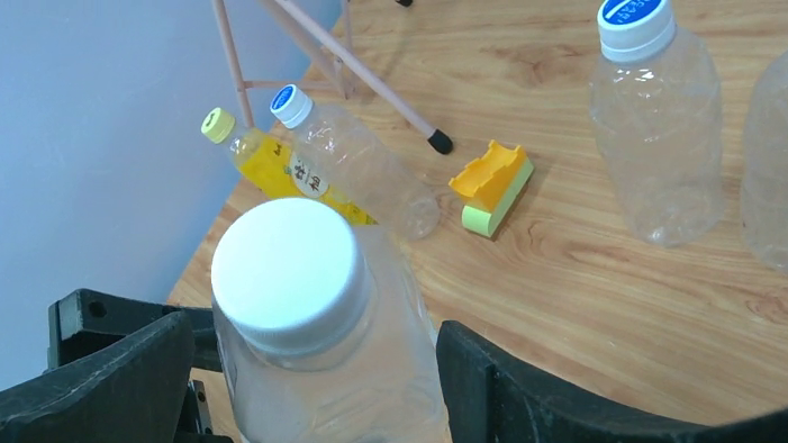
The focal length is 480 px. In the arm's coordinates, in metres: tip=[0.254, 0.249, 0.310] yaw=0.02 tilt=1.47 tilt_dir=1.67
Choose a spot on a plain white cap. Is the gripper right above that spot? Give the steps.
Plain white cap: pixel (286, 270)
Spot straight below the gripper: (313, 325)
Offset right in the image ≈ 0.017 m (measured in the arm's xy plane; from this camera angle, the point appears left of the landing spot)
Offset up in the image ≈ -0.002 m
Image right, in the arm's axes = (cos(yaw), sin(yaw)) = (cos(0.02), sin(0.02)) = (1.000, 0.020)
Image up, in the arm's axes = (-sin(yaw), cos(yaw)) = (-0.020, 1.000)
Move = offset right * image right + offset up * image up = 0.017 * (1.000, 0.020) + (-0.002) * (-0.020, 1.000) = (0.017, -0.002) m
New position = tip + move = (0.254, 0.249) + (0.017, -0.002) = (0.271, 0.247) m
Distance to move = sqrt(0.017^2 + (-0.002)^2) = 0.017 m
Lined up (within 0.02 m)? 0.017 < 0.02, so yes
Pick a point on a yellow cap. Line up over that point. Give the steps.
Yellow cap: pixel (218, 124)
Spot straight below the gripper: (313, 325)
Offset right in the image ≈ -0.178 m
Offset up in the image ≈ 0.281 m
Image right, in the arm's axes = (cos(yaw), sin(yaw)) = (cos(0.02), sin(0.02)) = (1.000, 0.020)
Image up, in the arm's axes = (-sin(yaw), cos(yaw)) = (-0.020, 1.000)
Move = offset right * image right + offset up * image up = -0.178 * (1.000, 0.020) + 0.281 * (-0.020, 1.000) = (-0.184, 0.277) m
New position = tip + move = (0.254, 0.249) + (-0.184, 0.277) = (0.070, 0.526) m
Distance to move = sqrt((-0.184)^2 + 0.277^2) = 0.333 m
Lined up before the move (within 0.02 m)? 0.333 >= 0.02, so no
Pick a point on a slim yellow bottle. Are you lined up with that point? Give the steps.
Slim yellow bottle: pixel (282, 174)
Spot straight below the gripper: (313, 325)
Offset right in the image ≈ -0.166 m
Offset up in the image ≈ 0.266 m
Image right, in the arm's axes = (cos(yaw), sin(yaw)) = (cos(0.02), sin(0.02)) = (1.000, 0.020)
Image up, in the arm's axes = (-sin(yaw), cos(yaw)) = (-0.020, 1.000)
Move = offset right * image right + offset up * image up = -0.166 * (1.000, 0.020) + 0.266 * (-0.020, 1.000) = (-0.171, 0.263) m
New position = tip + move = (0.254, 0.249) + (-0.171, 0.263) = (0.083, 0.512) m
Distance to move = sqrt((-0.171)^2 + 0.263^2) = 0.314 m
Lined up (within 0.02 m)? 0.314 >= 0.02, so no
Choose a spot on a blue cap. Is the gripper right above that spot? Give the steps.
Blue cap: pixel (289, 104)
Spot straight below the gripper: (313, 325)
Offset right in the image ≈ -0.099 m
Offset up in the image ≈ 0.259 m
Image right, in the arm's axes = (cos(yaw), sin(yaw)) = (cos(0.02), sin(0.02)) = (1.000, 0.020)
Image up, in the arm's axes = (-sin(yaw), cos(yaw)) = (-0.020, 1.000)
Move = offset right * image right + offset up * image up = -0.099 * (1.000, 0.020) + 0.259 * (-0.020, 1.000) = (-0.104, 0.257) m
New position = tip + move = (0.254, 0.249) + (-0.104, 0.257) = (0.150, 0.506) m
Distance to move = sqrt((-0.104)^2 + 0.257^2) = 0.277 m
Lined up (within 0.02 m)? 0.277 >= 0.02, so no
